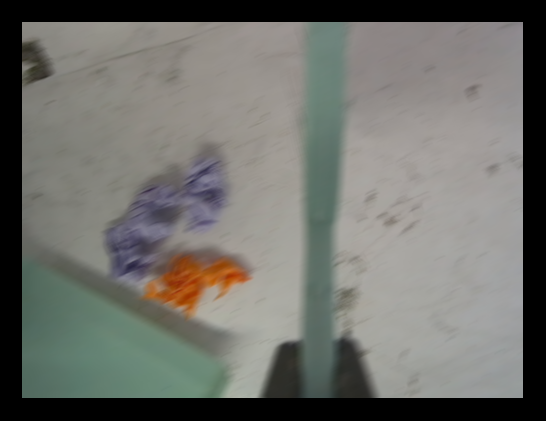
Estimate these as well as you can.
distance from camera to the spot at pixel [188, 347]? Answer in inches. 10.4 inches
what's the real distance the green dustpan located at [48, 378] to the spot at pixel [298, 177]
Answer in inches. 7.6 inches
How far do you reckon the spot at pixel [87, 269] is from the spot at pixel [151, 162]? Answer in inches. 2.9 inches
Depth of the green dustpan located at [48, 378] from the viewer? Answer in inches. 10.4 inches
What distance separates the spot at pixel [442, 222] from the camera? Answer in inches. 10.3 inches
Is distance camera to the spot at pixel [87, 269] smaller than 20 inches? yep
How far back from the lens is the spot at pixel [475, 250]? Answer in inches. 10.4 inches
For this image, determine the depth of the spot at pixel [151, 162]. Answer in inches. 9.9 inches
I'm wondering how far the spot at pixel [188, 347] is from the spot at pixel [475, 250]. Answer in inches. 8.2 inches
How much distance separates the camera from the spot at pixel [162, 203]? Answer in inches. 10.0 inches
